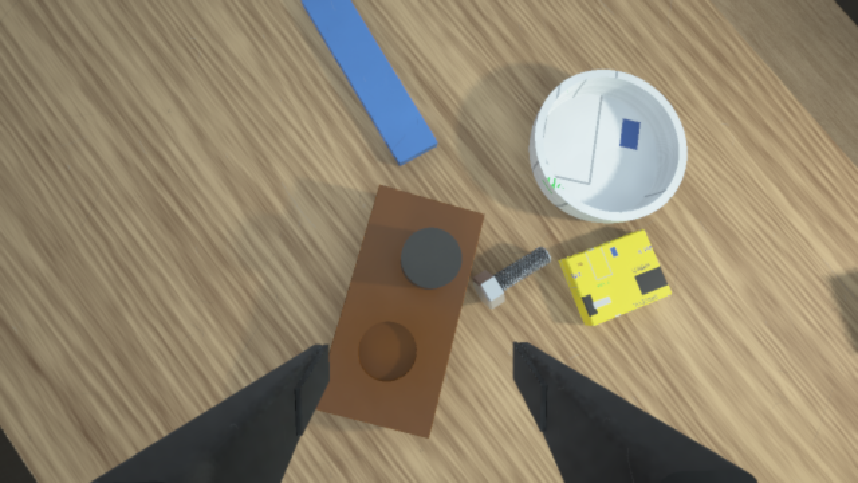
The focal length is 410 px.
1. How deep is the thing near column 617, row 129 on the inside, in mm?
17
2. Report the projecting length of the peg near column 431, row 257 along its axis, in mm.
19
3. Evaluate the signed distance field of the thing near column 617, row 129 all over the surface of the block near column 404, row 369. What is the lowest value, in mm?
43
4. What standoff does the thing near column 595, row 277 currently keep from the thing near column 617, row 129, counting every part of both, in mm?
8
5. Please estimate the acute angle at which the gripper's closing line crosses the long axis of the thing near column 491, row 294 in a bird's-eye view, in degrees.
31
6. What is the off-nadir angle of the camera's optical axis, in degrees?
10
